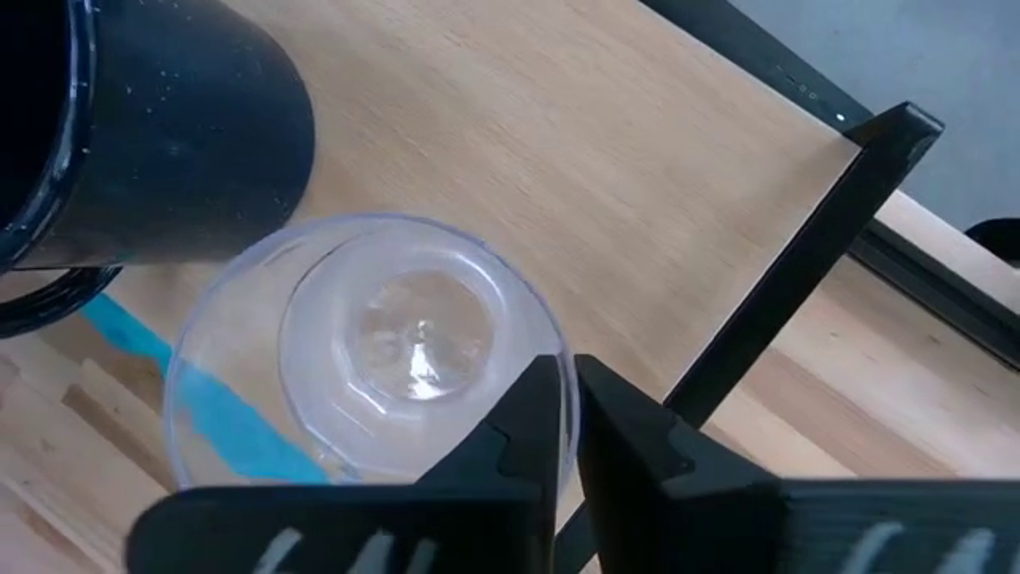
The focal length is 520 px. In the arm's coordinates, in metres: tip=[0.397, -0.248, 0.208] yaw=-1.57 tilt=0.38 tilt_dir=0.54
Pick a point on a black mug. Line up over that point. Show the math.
Black mug: at (156, 136)
Spot straight below the gripper: (590, 337)
Gap right in the picture ≈ -0.091 m
Gap up in the picture ≈ 0.052 m
Picture right, in the arm's axes = (cos(yaw), sin(yaw)) = (cos(-1.57), sin(-1.57)) = (0.001, -1.000)
Picture up, in the arm's axes = (-sin(yaw), cos(yaw)) = (1.000, 0.001)
Move = gap right × picture right + gap up × picture up = -0.091 × (0.001, -1.000) + 0.052 × (1.000, 0.001) = (0.052, 0.091) m
Goal = tip + move = (0.397, -0.248) + (0.052, 0.091) = (0.449, -0.157) m
Distance to move = √(0.052² + 0.091²) = 0.105 m
Lined up already (within 0.02 m)? 0.105 ≥ 0.02, so no
